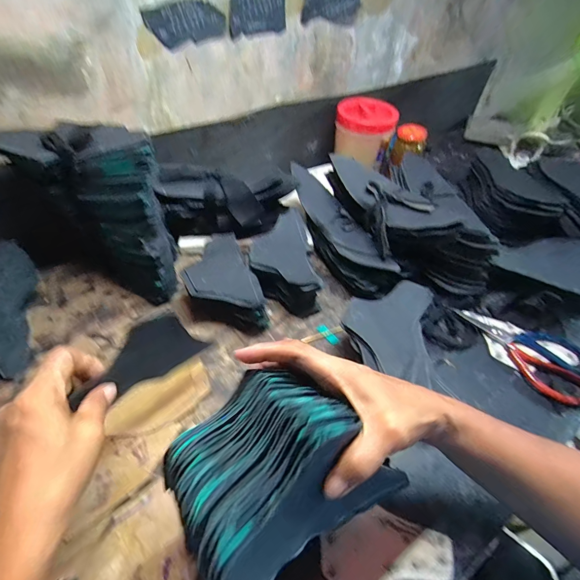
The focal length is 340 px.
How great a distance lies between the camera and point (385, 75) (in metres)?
0.773

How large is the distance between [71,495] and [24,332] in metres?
0.317

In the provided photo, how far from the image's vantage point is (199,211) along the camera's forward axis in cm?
53.9

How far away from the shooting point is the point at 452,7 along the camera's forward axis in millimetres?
751

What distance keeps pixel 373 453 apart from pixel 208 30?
60.5cm

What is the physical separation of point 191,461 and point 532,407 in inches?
16.08

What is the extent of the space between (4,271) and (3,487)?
32.6 centimetres

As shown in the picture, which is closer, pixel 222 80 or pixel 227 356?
pixel 227 356

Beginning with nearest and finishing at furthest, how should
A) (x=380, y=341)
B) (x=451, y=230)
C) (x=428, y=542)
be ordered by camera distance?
(x=428, y=542) < (x=380, y=341) < (x=451, y=230)

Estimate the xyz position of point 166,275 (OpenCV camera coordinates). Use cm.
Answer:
(-16.9, -2.0, 47.1)

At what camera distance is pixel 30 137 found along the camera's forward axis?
38.6 cm

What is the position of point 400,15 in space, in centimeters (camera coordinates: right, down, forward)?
(22.1, -55.1, 68.6)

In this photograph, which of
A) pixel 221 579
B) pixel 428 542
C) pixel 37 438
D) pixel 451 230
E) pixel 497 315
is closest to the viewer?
pixel 221 579

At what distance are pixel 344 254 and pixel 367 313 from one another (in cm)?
11.4

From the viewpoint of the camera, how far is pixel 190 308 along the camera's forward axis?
1.631 ft

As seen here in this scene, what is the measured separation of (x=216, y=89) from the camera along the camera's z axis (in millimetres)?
577

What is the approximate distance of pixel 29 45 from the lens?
420 mm

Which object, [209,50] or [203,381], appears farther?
[209,50]

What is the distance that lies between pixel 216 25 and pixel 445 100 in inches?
29.02

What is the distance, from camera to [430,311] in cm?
50.2

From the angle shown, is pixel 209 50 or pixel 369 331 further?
pixel 209 50

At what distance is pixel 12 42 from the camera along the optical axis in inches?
16.14

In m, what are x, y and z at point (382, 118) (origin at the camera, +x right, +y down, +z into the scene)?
(0.192, -0.356, 0.711)
